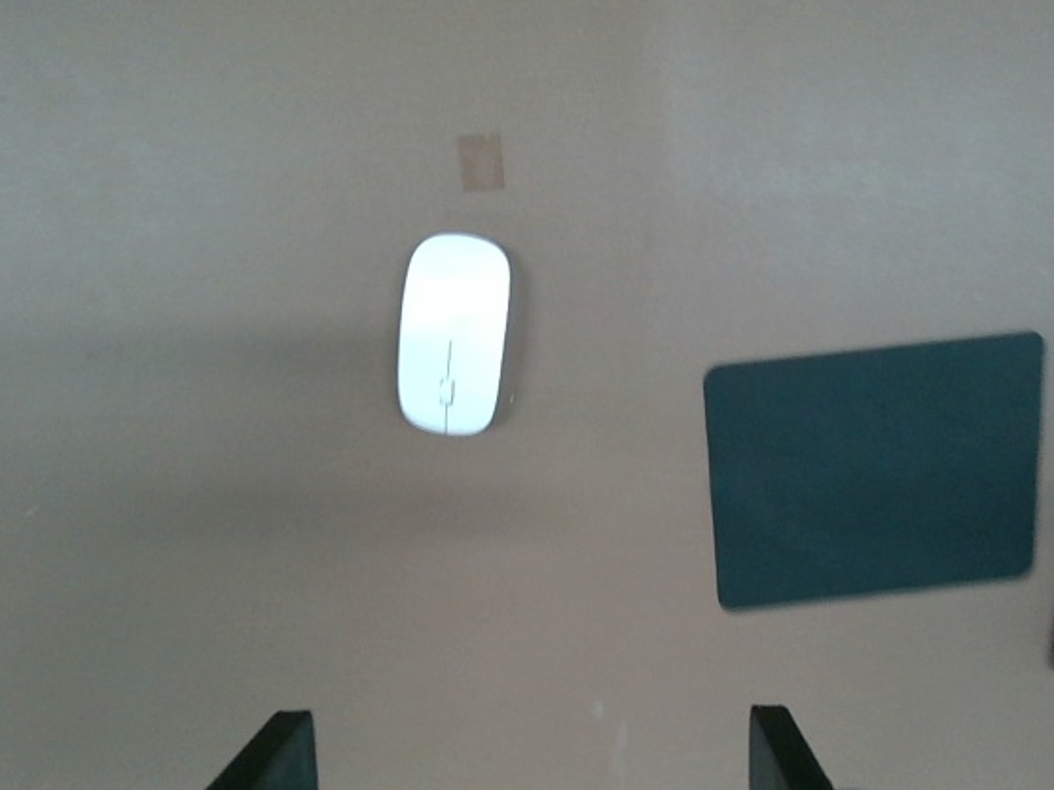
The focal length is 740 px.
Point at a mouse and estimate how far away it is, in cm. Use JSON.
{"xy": [454, 336], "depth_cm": 41.1}
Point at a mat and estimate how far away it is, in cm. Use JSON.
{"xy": [876, 470], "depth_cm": 45.6}
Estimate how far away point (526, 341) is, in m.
0.433
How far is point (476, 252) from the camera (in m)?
0.409
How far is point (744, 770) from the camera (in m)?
0.510
